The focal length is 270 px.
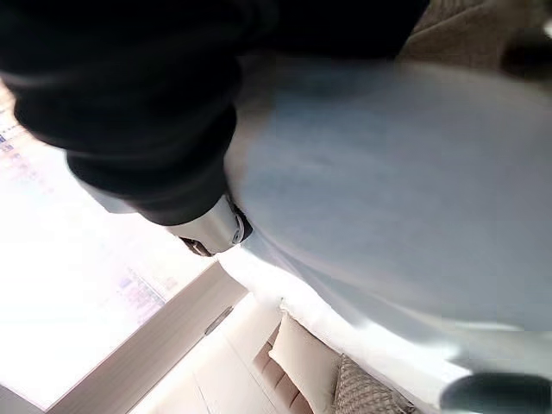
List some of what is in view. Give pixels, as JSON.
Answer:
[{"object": "cream cushion", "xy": [302, 353]}, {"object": "cloth", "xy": [388, 189]}]

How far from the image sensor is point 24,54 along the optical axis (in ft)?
0.243

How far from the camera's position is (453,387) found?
90mm

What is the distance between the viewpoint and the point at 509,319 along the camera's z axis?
10.0 cm

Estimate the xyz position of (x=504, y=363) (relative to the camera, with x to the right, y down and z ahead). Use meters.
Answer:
(0.078, 0.046, 0.087)

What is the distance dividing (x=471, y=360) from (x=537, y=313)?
31 millimetres

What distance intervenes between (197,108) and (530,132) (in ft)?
0.352

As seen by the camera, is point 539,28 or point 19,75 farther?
point 539,28

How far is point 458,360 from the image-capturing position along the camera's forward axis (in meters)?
0.093

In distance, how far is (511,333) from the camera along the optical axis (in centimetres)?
9.8

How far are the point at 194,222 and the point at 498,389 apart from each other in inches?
4.48

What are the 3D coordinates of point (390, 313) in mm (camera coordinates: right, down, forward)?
(50, 37, 108)

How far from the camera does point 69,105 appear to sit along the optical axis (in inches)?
3.36

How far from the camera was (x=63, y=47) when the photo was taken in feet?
0.243

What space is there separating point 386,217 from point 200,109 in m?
0.076

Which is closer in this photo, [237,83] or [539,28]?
[237,83]

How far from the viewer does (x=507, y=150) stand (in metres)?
0.091
